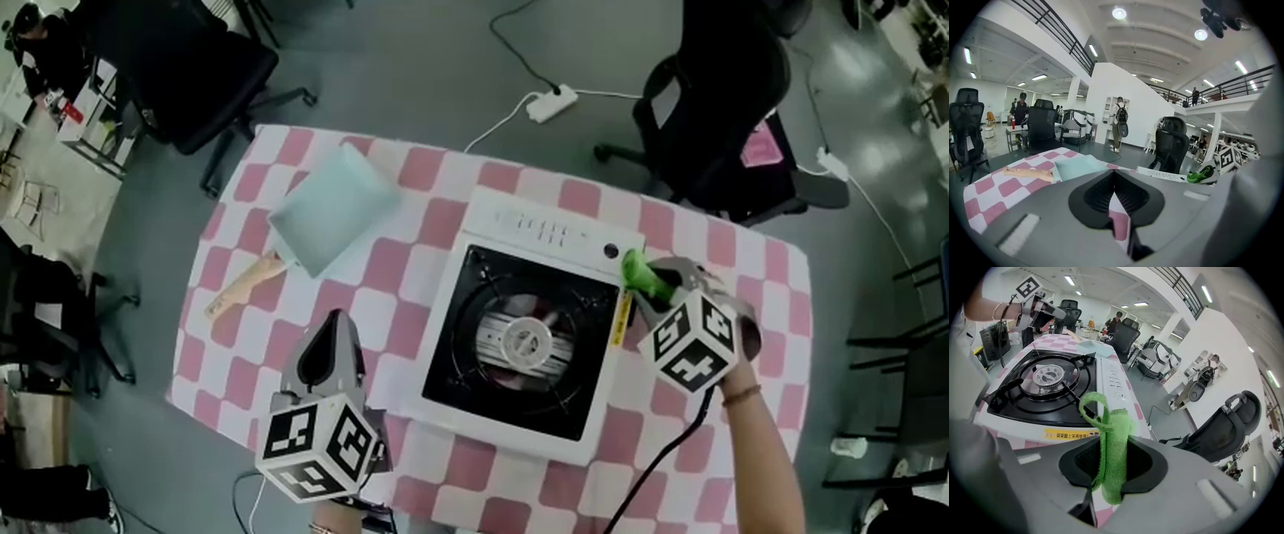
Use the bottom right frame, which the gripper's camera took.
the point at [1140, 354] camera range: 2.300 m
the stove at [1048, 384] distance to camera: 0.120 m
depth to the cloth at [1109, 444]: 0.074 m
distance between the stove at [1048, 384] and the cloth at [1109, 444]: 0.148 m
